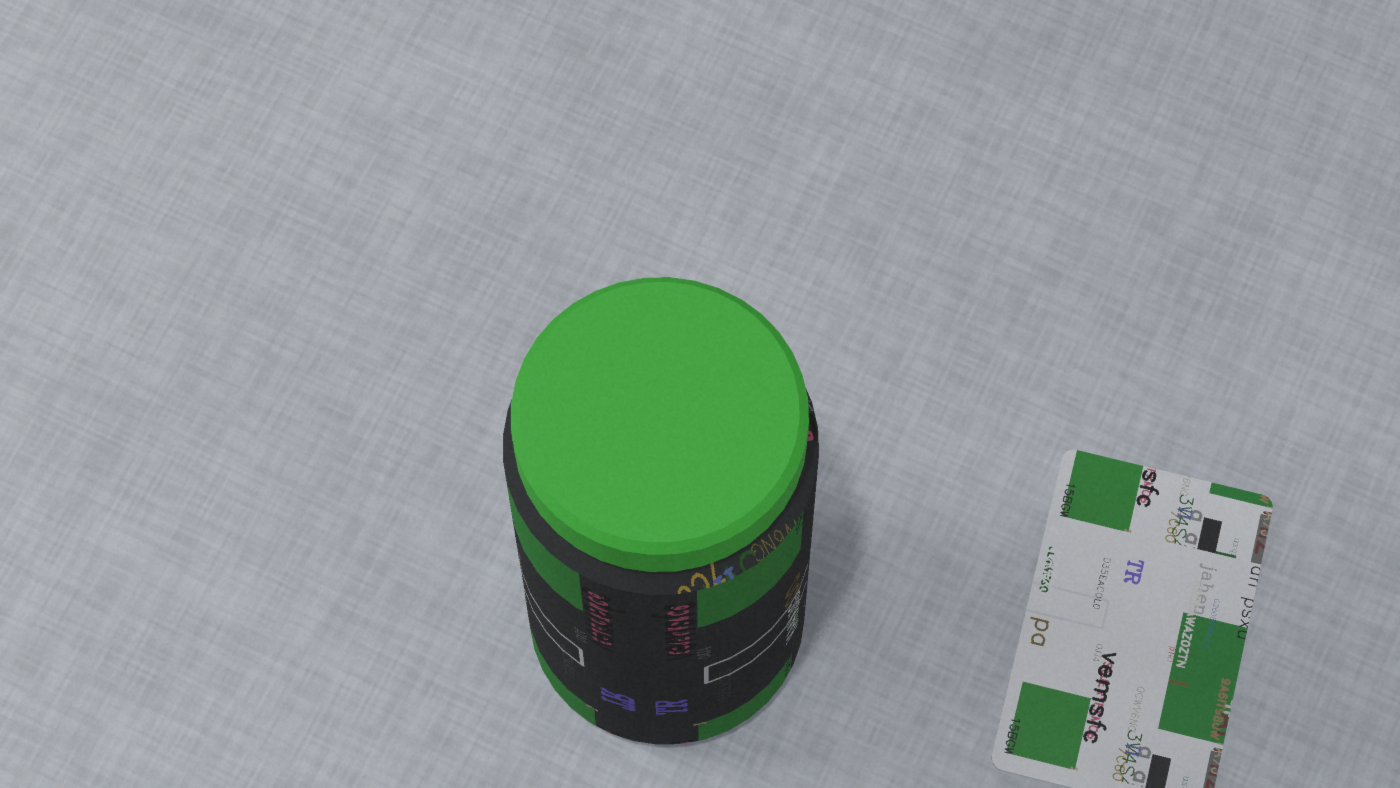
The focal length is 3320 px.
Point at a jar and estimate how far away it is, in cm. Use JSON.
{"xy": [663, 507], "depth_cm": 68.3}
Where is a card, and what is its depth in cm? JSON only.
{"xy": [1132, 628], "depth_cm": 82.0}
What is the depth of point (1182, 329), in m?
0.851
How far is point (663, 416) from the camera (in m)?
0.690
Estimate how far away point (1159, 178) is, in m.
0.867
